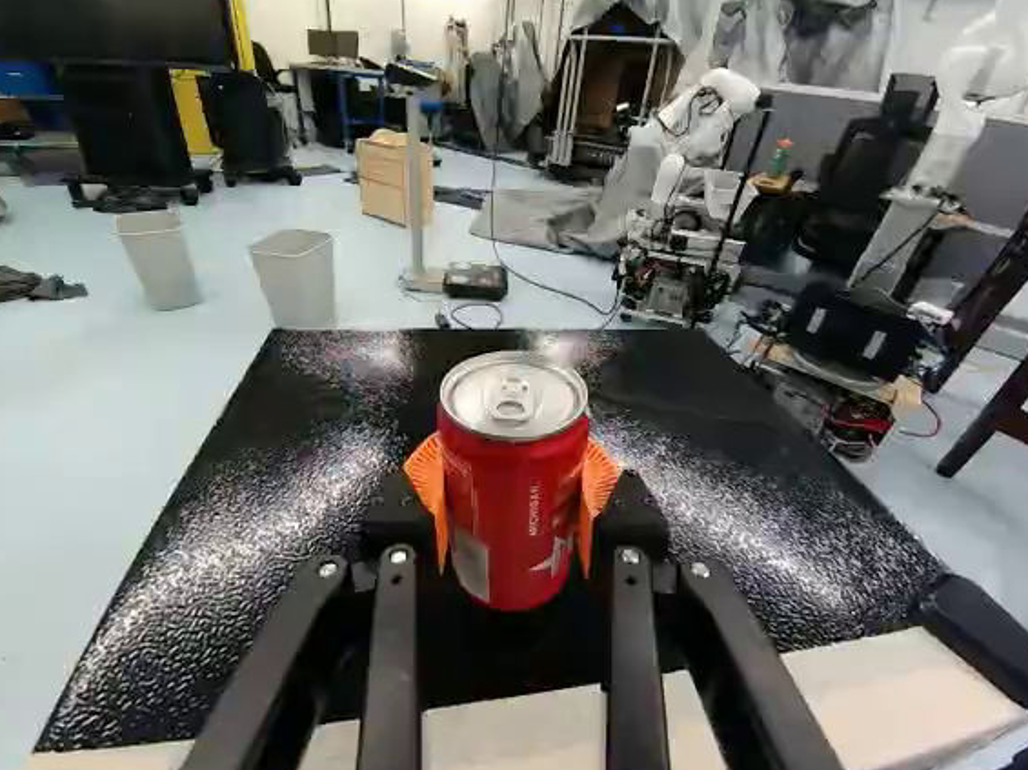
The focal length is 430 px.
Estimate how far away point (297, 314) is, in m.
1.899
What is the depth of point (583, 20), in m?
4.079
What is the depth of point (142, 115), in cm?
297.1
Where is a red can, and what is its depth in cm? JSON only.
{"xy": [517, 514], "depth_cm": 17.0}
